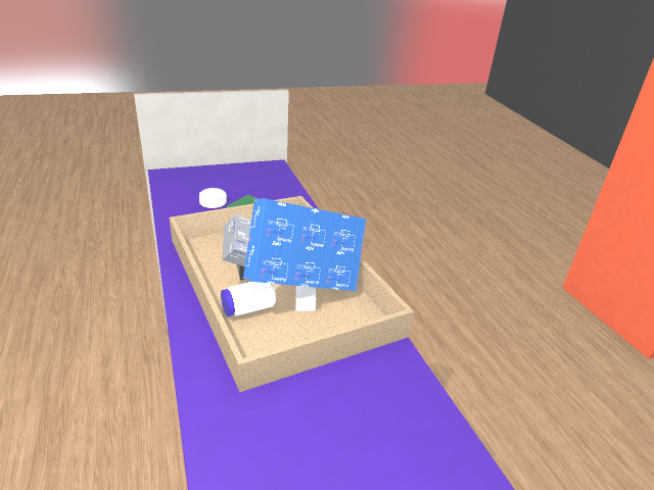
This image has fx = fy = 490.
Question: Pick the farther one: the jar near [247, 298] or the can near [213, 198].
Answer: The can.

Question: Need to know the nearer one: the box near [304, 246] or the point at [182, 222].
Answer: The box near [304, 246] sits closer.

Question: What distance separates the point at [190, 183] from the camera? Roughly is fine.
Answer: It's 1.7 m away.

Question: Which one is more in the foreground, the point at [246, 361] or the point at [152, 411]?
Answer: The point at [246, 361] is in front.

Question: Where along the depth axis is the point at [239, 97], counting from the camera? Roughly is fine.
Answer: Somewhere near 1.8 m.

